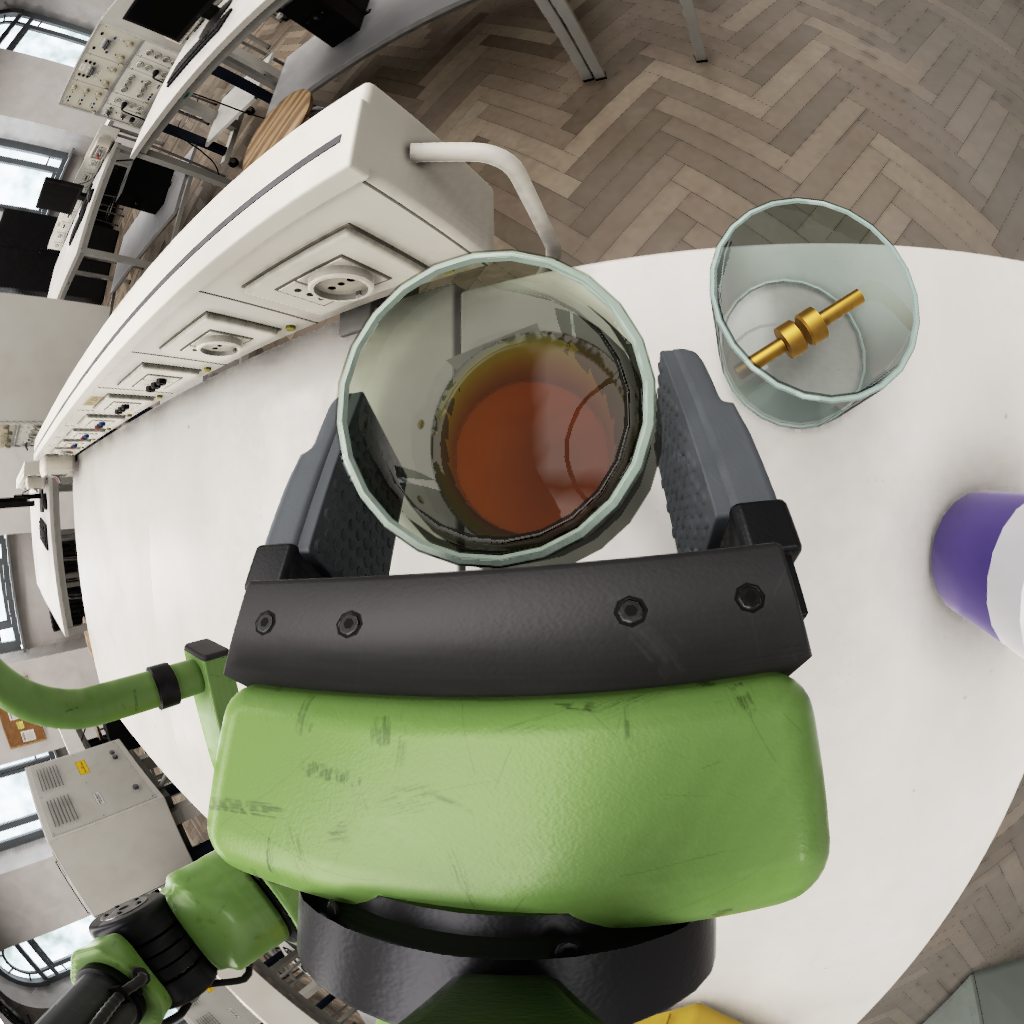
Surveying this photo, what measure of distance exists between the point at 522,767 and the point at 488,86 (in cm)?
206.4

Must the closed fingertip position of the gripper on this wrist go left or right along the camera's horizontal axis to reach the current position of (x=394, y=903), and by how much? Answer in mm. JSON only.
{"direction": "left", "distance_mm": 16}

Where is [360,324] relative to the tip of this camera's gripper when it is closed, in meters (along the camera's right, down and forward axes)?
(-0.128, -0.131, 0.223)

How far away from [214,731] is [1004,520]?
480mm

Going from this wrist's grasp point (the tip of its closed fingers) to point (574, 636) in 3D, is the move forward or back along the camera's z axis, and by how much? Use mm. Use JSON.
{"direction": "back", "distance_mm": 67}

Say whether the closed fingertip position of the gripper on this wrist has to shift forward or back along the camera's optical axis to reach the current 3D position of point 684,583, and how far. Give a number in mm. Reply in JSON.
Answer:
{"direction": "back", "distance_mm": 66}

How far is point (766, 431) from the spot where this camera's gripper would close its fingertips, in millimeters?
173

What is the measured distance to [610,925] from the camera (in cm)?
3.9

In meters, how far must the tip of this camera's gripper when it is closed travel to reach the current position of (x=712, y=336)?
0.17

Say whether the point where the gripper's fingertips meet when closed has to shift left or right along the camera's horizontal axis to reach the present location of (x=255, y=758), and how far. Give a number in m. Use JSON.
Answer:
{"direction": "left", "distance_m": 0.041}

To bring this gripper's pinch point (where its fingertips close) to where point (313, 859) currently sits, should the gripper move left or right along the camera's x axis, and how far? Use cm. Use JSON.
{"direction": "left", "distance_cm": 2.9}

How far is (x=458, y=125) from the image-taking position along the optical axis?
1.32m

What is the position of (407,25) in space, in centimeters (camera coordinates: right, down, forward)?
(-41.3, -192.2, 105.7)

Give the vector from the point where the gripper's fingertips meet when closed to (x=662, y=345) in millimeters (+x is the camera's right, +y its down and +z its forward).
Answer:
(88, -72, 123)

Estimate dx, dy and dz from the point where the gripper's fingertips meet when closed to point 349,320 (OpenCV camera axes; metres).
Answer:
(-0.141, -0.138, 0.229)

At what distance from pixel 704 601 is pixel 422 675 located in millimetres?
41

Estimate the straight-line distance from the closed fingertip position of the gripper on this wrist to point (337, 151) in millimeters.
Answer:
178

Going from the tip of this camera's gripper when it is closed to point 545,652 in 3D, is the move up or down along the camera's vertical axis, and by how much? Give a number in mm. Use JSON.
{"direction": "down", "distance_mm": 45}

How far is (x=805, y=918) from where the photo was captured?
208 millimetres

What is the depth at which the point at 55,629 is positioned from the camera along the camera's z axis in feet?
12.32
